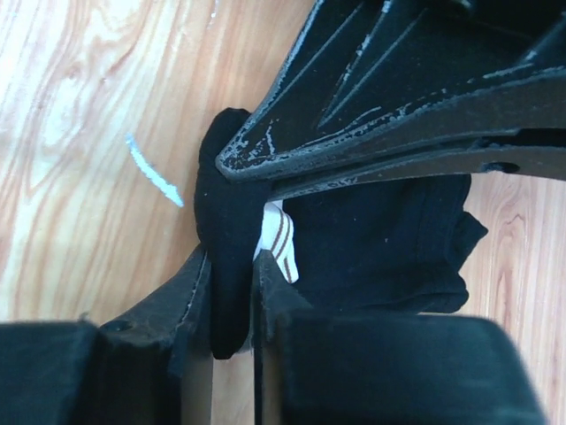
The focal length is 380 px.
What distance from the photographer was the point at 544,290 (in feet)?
0.993

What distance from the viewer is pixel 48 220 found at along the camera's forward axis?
0.123 metres

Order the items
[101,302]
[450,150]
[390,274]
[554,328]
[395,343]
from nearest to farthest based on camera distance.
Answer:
[395,343], [450,150], [101,302], [390,274], [554,328]

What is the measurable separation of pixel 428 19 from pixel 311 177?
54 mm

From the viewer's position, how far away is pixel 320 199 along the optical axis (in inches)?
7.04

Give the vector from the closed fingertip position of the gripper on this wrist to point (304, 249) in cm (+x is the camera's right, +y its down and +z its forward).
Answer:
(2.8, 0.0, 2.5)

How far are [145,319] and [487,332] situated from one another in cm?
6.4

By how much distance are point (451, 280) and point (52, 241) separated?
0.669ft

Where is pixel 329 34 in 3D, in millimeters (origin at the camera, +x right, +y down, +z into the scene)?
(14, -56, 120)

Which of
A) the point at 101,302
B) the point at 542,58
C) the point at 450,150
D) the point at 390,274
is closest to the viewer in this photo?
the point at 542,58

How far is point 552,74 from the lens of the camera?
0.241 feet

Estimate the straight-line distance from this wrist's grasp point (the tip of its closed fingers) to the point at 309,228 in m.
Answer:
0.042

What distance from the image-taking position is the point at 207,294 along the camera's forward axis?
10.0 cm

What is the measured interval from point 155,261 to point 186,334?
8.1 centimetres

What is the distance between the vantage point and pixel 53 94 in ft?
0.408

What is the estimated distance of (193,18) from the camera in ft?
0.502

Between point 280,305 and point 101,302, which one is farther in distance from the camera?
point 101,302

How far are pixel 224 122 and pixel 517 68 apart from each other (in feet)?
0.288

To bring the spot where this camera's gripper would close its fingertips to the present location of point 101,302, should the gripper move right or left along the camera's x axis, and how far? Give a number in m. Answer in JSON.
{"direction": "left", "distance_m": 0.047}

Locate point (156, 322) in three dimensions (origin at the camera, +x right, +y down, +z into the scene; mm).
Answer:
(-26, 22, 75)

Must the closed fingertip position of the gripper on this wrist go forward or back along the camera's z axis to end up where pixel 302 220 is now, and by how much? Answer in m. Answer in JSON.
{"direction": "forward", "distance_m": 0.025}

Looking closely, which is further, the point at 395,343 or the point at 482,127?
the point at 482,127

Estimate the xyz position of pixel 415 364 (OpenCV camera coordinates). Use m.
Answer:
(0.011, 0.013, 0.032)

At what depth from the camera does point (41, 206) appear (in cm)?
12.2

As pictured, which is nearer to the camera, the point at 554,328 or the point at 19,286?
the point at 19,286

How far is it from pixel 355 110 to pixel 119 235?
0.093m

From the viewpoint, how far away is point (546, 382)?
0.991ft
